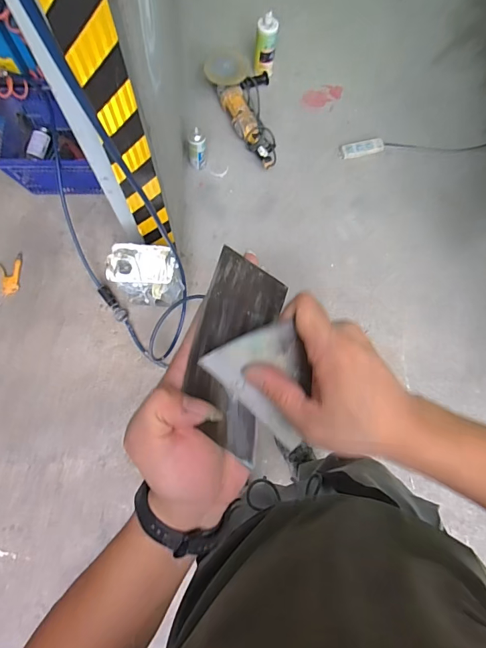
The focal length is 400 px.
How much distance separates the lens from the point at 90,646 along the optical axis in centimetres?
26.6

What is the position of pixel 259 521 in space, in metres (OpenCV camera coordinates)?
(0.017, 0.209, 0.424)

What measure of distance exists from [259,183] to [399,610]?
1503 mm

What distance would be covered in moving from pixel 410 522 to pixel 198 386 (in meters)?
0.297

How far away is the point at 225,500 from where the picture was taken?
0.271 meters

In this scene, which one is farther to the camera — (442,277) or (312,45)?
(312,45)

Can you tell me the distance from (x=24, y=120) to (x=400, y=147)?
4.681 feet

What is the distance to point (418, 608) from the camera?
0.861 feet

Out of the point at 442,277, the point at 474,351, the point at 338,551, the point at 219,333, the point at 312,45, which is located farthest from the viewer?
the point at 312,45

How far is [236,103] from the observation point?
5.174 feet

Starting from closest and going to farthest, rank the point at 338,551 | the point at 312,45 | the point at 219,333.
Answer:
the point at 219,333
the point at 338,551
the point at 312,45

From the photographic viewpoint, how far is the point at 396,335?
4.564 feet

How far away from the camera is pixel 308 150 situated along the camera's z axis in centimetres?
159.9

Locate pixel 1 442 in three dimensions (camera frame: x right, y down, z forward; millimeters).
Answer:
(-734, 358, 1213)

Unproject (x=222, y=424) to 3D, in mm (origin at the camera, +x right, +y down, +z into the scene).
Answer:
(-14, 70, 277)

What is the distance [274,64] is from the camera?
164.3 cm

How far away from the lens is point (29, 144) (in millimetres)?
1458

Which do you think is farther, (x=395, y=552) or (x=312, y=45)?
(x=312, y=45)

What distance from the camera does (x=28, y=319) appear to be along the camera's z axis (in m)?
1.371

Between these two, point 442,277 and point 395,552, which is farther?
point 442,277

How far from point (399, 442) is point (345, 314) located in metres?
1.142

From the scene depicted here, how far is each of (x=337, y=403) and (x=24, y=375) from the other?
1315 mm

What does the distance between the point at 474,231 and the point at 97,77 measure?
4.476ft
